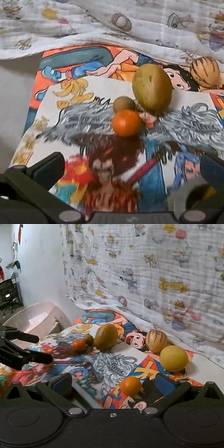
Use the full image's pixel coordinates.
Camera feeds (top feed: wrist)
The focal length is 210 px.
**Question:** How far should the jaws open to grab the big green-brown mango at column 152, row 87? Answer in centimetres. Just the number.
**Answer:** 5.2

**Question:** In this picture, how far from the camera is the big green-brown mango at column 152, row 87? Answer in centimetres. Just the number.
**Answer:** 26.5

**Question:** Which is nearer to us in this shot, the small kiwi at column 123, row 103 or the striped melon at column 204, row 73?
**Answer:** small kiwi

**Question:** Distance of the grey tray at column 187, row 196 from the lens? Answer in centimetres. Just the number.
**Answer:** 18.2

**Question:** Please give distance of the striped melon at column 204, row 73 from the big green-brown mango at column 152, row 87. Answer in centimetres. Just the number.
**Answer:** 12.0

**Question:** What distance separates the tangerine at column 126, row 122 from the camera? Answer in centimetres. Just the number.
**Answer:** 23.5

